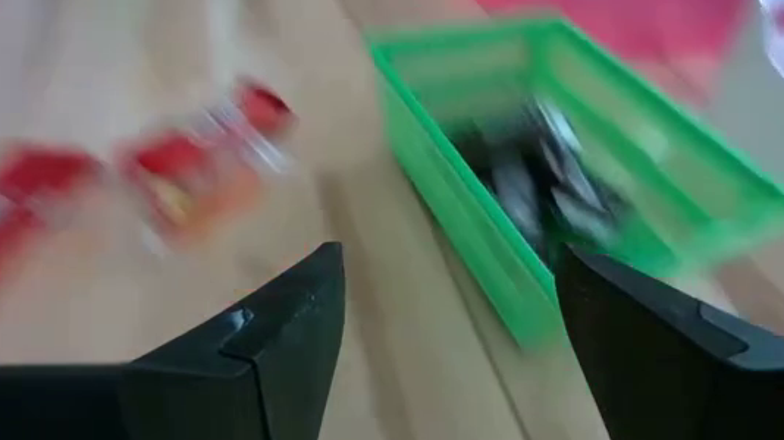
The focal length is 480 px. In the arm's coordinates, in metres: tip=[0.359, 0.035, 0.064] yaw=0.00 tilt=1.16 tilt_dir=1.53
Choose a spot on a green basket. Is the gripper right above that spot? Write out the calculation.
Green basket: at (458, 71)
Where the gripper would land: (431, 402)
Error right in the picture ~ 0.013 m
Error up in the picture ~ 0.151 m
Picture right, in the arm's axes = (cos(yaw), sin(yaw)) = (cos(0.00), sin(0.00)) = (1.000, 0.000)
Picture up, in the arm's axes = (-sin(yaw), cos(yaw)) = (0.000, 1.000)
Move = error right * picture right + error up * picture up = 0.013 * (1.000, 0.000) + 0.151 * (0.000, 1.000) = (0.013, 0.151) m
Target = tip + move = (0.359, 0.035) + (0.013, 0.151) = (0.372, 0.186) m
Length of the move = sqrt(0.013**2 + 0.151**2) = 0.152 m
Lined up (within 0.02 m)? 0.152 >= 0.02, so no
